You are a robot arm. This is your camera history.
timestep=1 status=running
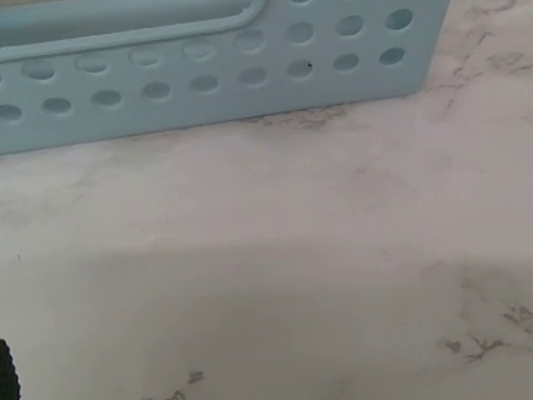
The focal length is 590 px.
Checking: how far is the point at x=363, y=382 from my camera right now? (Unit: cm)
around 14.9 cm
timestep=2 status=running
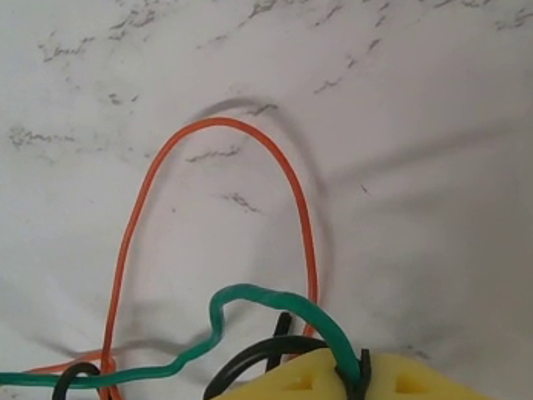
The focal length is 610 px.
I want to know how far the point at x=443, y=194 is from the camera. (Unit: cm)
around 11.0 cm
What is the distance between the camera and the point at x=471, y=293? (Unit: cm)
around 10.8 cm
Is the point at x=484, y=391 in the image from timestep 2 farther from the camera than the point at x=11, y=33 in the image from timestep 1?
no
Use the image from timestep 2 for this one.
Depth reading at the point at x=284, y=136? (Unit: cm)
around 13.2 cm
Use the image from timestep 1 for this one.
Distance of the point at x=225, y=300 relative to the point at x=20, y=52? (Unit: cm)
around 8.4 cm
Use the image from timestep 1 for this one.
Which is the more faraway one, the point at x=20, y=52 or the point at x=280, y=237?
the point at x=280, y=237
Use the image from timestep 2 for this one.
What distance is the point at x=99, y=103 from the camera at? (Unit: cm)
around 16.9 cm
